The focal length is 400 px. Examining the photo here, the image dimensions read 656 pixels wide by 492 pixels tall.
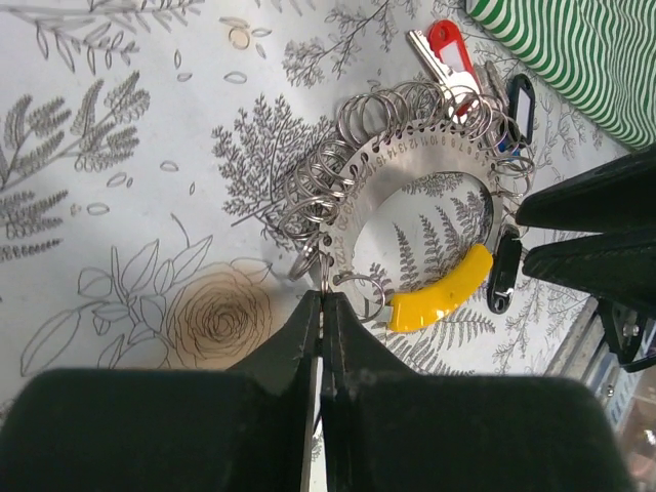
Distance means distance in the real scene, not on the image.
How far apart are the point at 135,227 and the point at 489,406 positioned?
117 millimetres

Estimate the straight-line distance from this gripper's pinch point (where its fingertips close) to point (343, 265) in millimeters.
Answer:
21

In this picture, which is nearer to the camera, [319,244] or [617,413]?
[319,244]

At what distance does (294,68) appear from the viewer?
0.498ft

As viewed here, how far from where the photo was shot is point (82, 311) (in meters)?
0.114

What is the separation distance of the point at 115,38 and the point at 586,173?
0.156m

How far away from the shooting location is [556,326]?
0.280 metres

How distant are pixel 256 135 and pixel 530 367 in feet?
0.756

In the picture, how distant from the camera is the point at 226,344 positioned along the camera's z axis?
139 millimetres

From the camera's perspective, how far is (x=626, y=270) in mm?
121

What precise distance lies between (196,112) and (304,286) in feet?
0.242

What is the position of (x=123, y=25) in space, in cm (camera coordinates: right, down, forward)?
(-6.2, -6.8, 11.8)

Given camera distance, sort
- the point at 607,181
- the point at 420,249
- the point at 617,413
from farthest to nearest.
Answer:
the point at 617,413 → the point at 420,249 → the point at 607,181

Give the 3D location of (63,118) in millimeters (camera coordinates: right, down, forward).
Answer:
(-74, -37, 110)

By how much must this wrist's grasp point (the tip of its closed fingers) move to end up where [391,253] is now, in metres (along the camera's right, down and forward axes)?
(0.032, -0.018, 0.035)

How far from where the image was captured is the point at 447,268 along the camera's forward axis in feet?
0.682

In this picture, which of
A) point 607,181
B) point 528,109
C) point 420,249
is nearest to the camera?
point 607,181

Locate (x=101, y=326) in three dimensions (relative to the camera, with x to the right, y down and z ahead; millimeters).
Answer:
(-67, 22, 117)

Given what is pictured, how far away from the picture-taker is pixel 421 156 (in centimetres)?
18.6

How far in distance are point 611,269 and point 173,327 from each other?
0.139 metres

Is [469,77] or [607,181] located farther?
[469,77]

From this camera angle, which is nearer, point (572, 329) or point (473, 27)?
point (473, 27)

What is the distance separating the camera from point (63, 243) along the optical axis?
0.111 metres

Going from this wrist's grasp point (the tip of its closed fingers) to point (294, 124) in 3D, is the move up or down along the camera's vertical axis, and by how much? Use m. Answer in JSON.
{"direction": "up", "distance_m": 0.067}

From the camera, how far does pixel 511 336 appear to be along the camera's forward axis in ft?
0.810

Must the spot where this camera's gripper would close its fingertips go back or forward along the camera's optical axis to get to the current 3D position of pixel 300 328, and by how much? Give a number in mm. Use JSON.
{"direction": "back", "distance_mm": 47}

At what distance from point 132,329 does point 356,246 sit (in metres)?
0.091
